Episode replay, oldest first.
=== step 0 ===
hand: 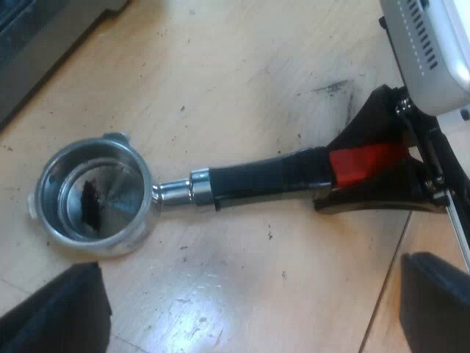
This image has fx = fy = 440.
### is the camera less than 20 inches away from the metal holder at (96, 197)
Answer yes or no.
yes

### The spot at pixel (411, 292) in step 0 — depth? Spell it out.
four inches

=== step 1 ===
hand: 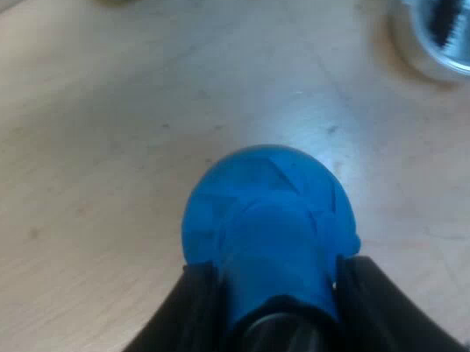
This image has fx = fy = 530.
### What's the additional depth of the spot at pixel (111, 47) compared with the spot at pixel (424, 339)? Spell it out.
six inches

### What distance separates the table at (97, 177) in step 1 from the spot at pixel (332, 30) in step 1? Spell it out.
five inches

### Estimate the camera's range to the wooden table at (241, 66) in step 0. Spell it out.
thirteen inches

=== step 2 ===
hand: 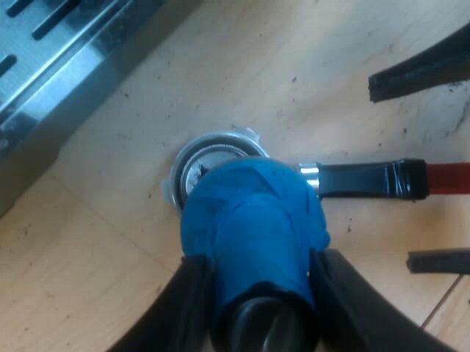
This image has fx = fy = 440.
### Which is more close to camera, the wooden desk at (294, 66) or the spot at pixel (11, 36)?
the spot at pixel (11, 36)

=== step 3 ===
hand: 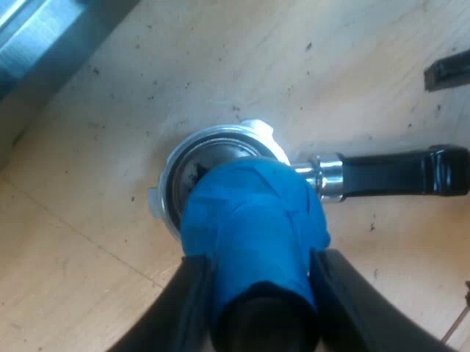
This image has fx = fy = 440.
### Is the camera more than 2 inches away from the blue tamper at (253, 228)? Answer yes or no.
yes

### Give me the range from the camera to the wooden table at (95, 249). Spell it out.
eight inches

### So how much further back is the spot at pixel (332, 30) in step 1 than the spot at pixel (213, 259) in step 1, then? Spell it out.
four inches

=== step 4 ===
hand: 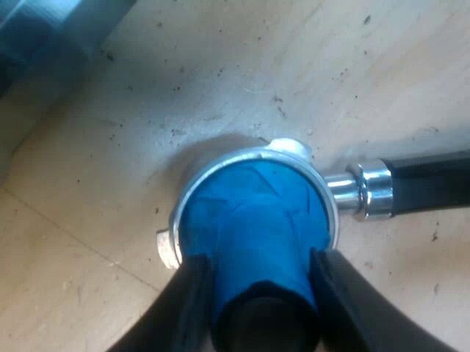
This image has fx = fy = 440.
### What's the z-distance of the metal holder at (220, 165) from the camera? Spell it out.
six inches

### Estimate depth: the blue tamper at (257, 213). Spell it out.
five inches

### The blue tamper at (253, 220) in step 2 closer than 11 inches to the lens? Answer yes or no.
yes

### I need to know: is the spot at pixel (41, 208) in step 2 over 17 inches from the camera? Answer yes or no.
no

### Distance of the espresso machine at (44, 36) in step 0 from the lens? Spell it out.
ten inches

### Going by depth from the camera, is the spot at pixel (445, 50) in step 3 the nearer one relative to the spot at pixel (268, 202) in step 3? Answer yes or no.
no

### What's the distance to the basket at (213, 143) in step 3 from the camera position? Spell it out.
seven inches

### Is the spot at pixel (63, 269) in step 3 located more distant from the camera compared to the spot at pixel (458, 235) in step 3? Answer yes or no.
no

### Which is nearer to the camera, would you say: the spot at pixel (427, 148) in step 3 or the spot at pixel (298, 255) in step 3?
the spot at pixel (298, 255) in step 3

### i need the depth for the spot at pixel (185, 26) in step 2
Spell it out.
eleven inches

